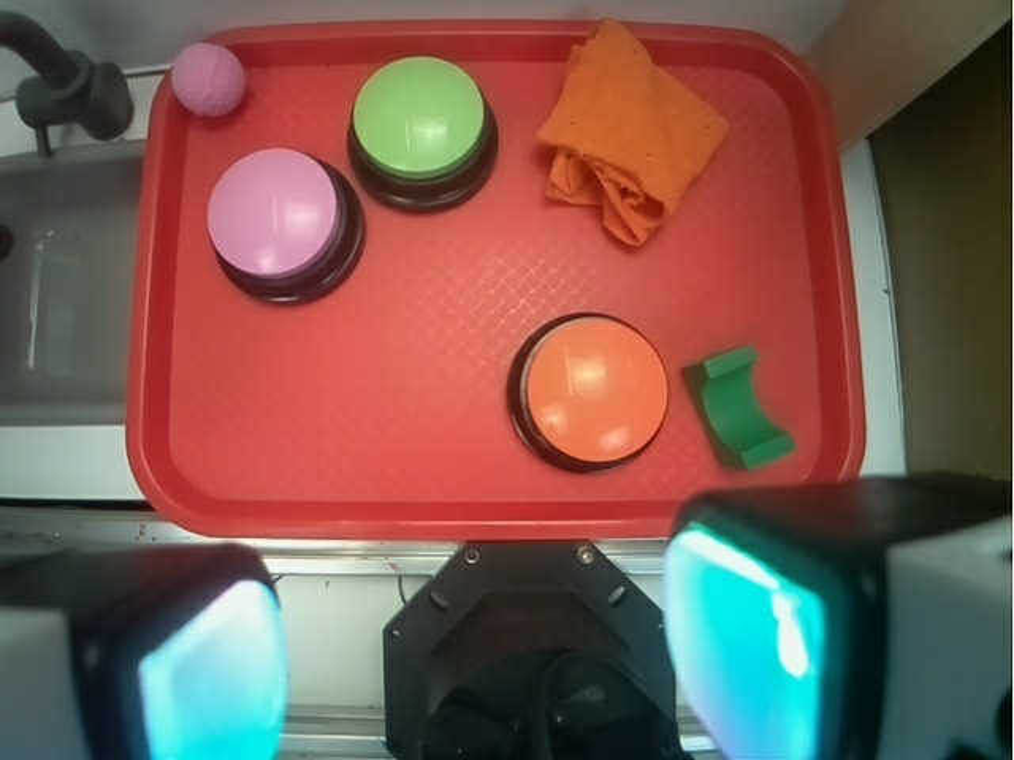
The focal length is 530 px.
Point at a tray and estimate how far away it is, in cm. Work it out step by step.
Pixel: (412, 491)
Endpoints: (135, 281), (851, 281)
Size in pixels = 851 - 135 = 716 px
Physical size ≈ 41.4 cm
Depth = focal length · physical size / size in pixels = 530 · 41.4 / 716 = 30.6 cm
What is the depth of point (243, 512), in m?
0.28
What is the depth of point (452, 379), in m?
0.30
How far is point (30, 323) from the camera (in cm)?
31.0
